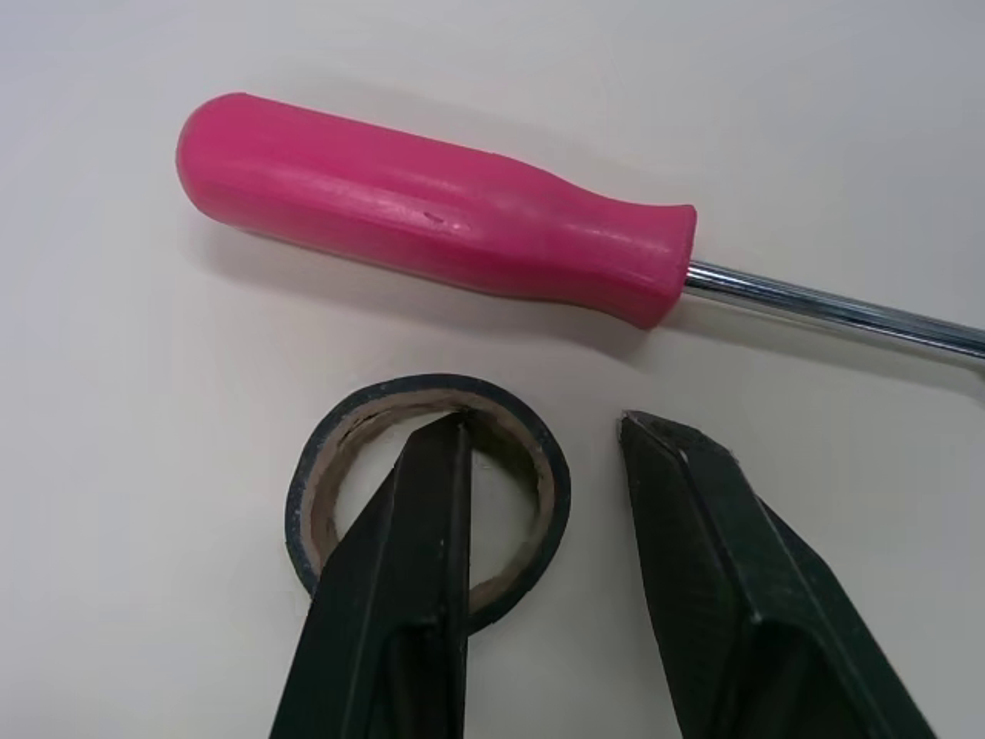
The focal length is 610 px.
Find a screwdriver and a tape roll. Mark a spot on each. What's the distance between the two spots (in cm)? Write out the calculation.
Screwdriver: at (402, 200), depth ≈ 9.2 cm
Tape roll: at (508, 430), depth ≈ 9.6 cm
Difference across the image ≈ 3.9 cm
Depth difference = 9.6 - 9.2 = 0.4 cm
Total distance = √(difference across the image² + depth difference²) = √(3.9² + 0.4²) = 3.9 cm
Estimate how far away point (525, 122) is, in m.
0.115
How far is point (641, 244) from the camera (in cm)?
9.3
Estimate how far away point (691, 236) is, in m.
0.094
